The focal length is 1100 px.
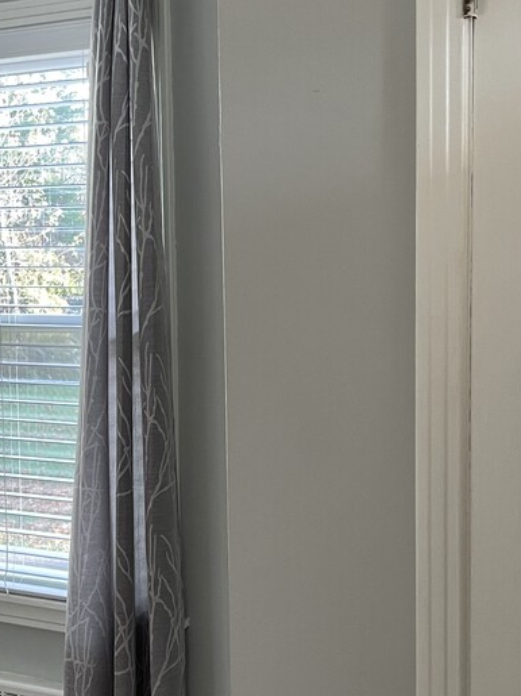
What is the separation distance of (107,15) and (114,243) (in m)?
0.51

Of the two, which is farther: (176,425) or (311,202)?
(176,425)

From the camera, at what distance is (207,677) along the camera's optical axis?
2580 mm

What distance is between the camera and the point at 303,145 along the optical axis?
1.33 m

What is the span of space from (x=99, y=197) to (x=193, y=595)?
95cm

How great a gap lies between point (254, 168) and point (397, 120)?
0.19 metres

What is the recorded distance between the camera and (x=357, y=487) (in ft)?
4.32

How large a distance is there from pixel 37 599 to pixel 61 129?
46.4 inches

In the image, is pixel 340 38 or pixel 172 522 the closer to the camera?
pixel 340 38

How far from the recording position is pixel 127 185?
2479mm

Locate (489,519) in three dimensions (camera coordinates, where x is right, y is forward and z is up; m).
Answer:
(0.24, 1.13, -0.18)

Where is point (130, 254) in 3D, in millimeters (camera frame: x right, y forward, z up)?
(-291, 2477, 208)

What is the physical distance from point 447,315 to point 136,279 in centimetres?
142

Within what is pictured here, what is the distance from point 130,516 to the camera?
2492 millimetres

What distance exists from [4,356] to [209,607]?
854mm

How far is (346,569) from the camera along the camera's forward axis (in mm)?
1330

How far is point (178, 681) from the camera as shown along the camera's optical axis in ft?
8.24

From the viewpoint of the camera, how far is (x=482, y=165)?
43.9 inches

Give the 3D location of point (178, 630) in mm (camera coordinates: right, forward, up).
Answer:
(-188, 2499, -650)

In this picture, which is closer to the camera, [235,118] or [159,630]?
[235,118]

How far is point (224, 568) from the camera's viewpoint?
2534 mm
